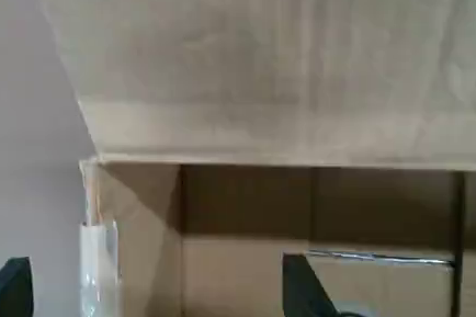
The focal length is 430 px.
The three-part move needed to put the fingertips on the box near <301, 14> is 45 millimeters right, 86 millimeters up and 11 millimeters back.
